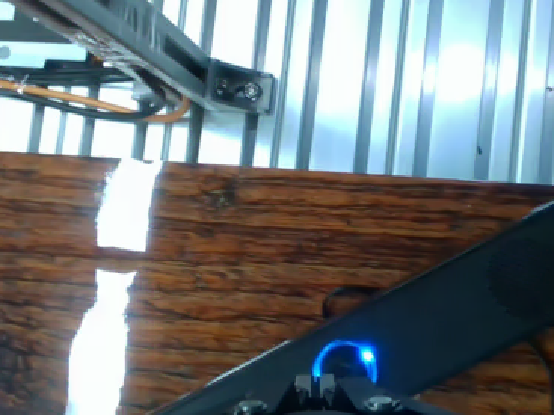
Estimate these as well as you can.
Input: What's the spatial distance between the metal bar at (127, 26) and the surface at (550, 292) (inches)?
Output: The distance is about 10.2 inches.
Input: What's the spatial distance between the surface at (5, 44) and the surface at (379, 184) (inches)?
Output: The distance is about 11.5 inches.
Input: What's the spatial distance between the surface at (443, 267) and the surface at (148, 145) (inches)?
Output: The distance is about 9.1 inches.
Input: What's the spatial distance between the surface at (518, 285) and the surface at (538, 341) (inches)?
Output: The distance is about 2.8 inches.
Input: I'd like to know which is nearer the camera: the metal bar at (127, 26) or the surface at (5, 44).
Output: The metal bar at (127, 26).
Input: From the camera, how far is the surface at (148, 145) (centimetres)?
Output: I'd say 49.2 centimetres.
